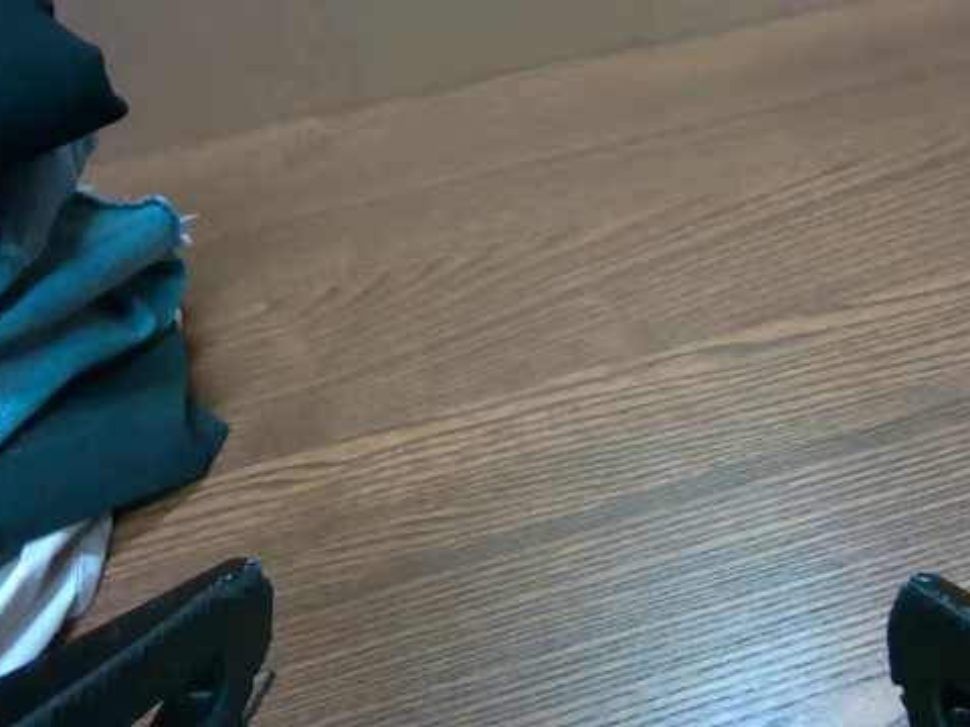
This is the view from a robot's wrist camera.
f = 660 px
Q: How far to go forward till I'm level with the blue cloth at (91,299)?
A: about 18.8 centimeters
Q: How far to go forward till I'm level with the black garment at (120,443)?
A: about 14.9 centimeters
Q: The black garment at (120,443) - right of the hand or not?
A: no
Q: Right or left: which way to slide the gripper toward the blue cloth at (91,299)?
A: left
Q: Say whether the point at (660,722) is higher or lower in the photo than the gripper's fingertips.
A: lower
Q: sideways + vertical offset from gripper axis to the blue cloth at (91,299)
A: 20.9 centimeters left, 2.4 centimeters down
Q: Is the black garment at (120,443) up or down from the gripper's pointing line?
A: down
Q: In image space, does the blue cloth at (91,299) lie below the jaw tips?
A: no
